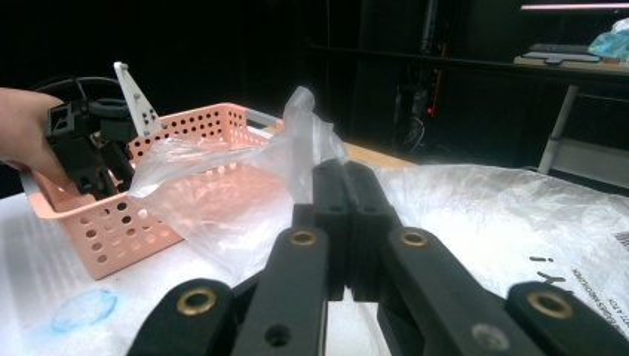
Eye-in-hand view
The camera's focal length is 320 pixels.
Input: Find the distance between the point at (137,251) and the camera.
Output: About 32.0 cm from the camera.
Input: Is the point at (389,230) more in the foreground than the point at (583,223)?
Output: yes
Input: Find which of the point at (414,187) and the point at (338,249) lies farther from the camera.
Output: The farther one is the point at (414,187).
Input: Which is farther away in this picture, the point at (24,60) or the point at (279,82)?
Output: The point at (279,82) is further away.
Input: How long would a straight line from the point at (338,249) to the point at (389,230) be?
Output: That's roughly 1.4 cm.
